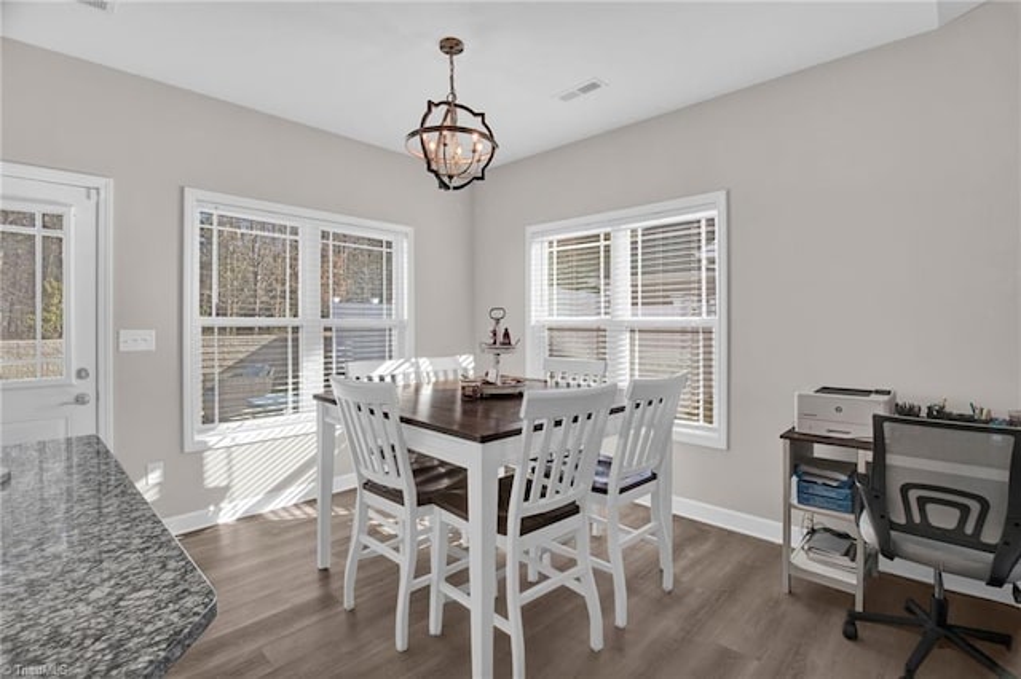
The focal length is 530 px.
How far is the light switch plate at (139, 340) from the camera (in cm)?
312.5
